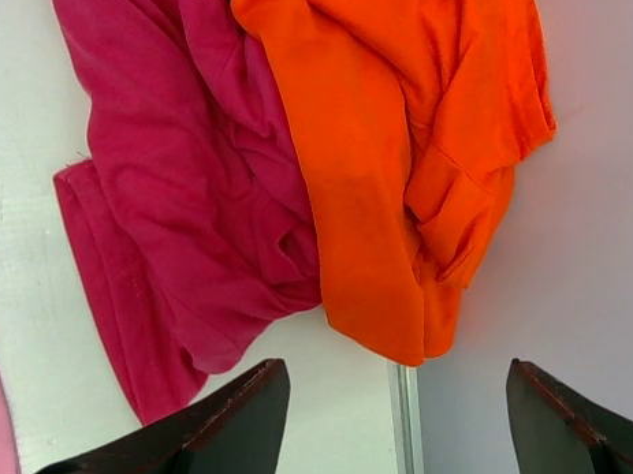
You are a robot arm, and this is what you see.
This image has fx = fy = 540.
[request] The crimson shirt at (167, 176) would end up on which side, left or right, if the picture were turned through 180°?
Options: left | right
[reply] right
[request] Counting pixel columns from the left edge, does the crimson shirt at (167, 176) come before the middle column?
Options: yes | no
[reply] yes
